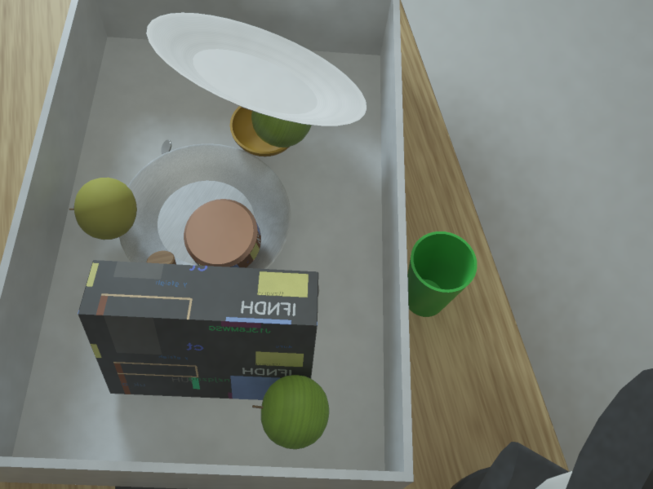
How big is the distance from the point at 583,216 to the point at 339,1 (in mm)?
1024

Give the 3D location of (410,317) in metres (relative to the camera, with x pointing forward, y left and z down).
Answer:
(0.789, -0.098, 0.086)

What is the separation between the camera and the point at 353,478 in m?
0.59

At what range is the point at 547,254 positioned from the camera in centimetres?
159.7

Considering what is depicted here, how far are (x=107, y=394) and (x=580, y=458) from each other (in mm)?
504

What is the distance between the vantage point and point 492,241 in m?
1.60

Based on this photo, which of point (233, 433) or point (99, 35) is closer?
point (233, 433)

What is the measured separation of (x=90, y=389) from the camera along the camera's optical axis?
72.2 cm

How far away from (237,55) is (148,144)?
0.561 feet

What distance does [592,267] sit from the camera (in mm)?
1589

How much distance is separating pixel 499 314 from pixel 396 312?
175 millimetres

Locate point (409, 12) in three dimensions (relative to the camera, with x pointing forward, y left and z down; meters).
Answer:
(1.914, -0.236, -0.662)

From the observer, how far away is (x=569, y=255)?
1600 millimetres

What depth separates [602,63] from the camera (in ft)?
6.16

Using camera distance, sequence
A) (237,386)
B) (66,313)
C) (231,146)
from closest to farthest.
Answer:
(237,386)
(66,313)
(231,146)

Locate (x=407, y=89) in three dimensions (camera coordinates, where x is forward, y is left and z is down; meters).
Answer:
(0.940, -0.114, -0.218)

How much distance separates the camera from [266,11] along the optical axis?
889 millimetres

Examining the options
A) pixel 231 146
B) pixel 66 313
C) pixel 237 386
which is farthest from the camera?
pixel 231 146

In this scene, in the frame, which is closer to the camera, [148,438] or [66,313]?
[148,438]

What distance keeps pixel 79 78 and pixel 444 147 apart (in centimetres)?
47.5

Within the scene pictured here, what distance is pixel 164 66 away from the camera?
0.92 m

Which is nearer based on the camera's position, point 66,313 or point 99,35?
point 66,313

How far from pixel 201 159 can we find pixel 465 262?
35.2 centimetres
